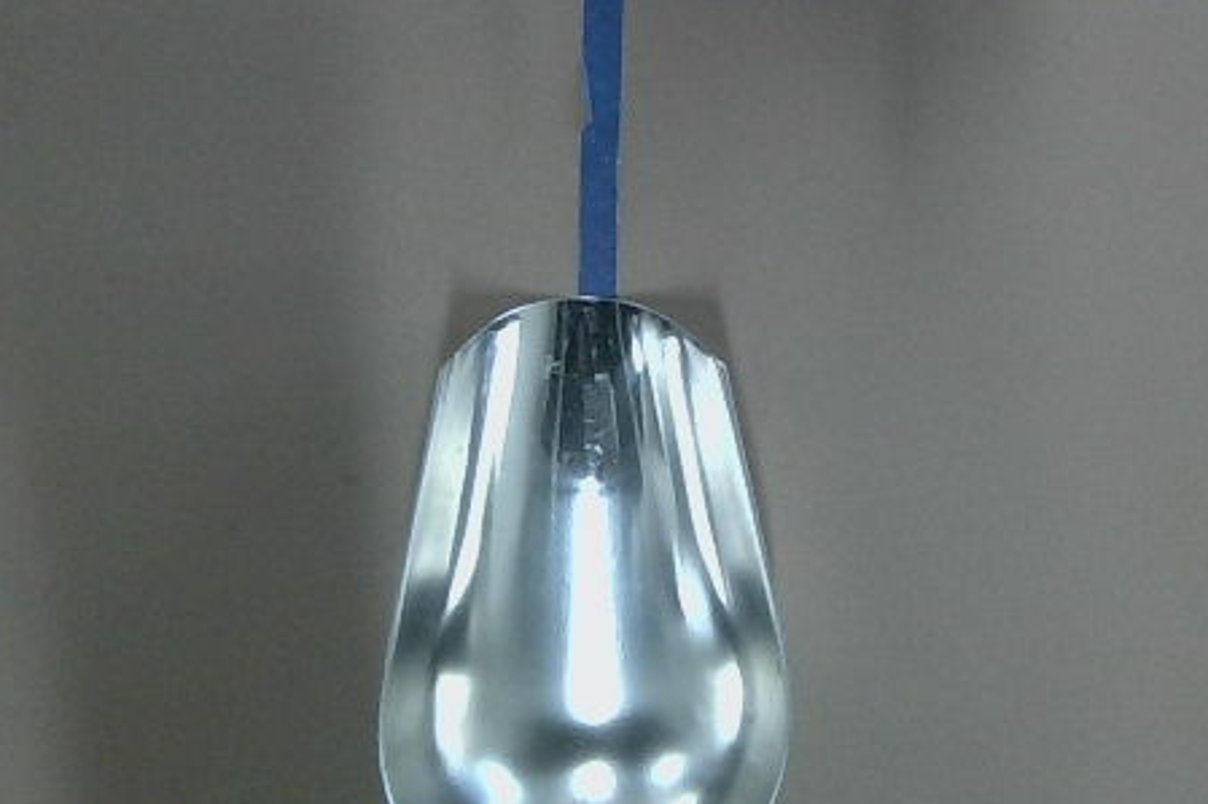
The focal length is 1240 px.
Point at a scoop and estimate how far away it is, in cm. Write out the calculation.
Pixel: (582, 622)
Edge pixels: (396, 606), (776, 606)
Size in the image = 776 - 396 = 380 px
Physical size ≈ 9.5 cm
Distance from the camera = focal length × physical size / size in the image = 1240 × 9.5 / 380 = 31.0 cm
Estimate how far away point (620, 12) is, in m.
0.314
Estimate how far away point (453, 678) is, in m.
0.307
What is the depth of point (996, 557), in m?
0.340
